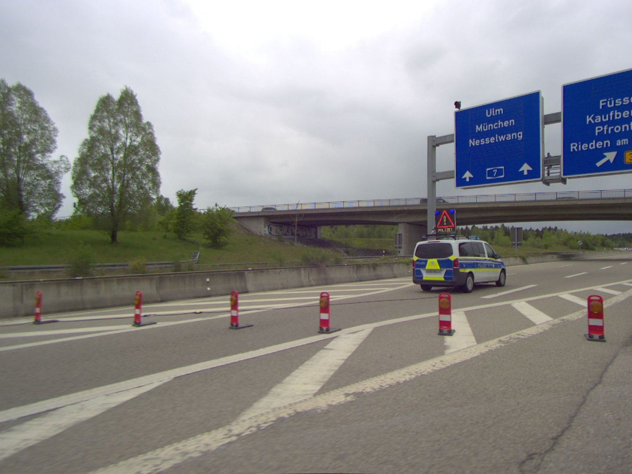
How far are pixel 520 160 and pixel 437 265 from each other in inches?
525

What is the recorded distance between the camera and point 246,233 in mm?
65638

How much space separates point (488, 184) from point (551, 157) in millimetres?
3803

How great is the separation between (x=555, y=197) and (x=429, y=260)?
154 ft

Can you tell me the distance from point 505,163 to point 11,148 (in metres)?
38.7

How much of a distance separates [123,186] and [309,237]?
44.4m

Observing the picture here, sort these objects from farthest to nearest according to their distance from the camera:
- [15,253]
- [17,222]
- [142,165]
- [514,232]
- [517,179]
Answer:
1. [514,232]
2. [142,165]
3. [17,222]
4. [15,253]
5. [517,179]

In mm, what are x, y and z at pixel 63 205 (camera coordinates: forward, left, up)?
(37405, 23686, 2864)

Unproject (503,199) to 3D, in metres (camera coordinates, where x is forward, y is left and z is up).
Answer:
(53.37, -26.23, 5.06)

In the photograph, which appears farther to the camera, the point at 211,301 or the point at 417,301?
the point at 211,301

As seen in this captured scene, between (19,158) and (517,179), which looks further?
(19,158)

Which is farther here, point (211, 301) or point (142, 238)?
point (142, 238)

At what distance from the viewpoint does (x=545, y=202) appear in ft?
177

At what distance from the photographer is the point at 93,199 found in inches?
1363

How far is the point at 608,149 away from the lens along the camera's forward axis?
1989cm

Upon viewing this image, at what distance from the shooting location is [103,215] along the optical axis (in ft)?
125

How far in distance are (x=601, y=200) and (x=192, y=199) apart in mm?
51997

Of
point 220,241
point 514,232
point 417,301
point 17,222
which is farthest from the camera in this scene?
point 220,241

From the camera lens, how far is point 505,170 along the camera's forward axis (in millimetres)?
23467

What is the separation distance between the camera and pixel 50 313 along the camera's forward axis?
1052 centimetres

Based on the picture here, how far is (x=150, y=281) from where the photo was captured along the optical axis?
12.8 m

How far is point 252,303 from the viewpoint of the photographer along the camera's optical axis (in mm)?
11661

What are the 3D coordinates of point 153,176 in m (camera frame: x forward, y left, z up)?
(38.47, 15.78, 5.63)
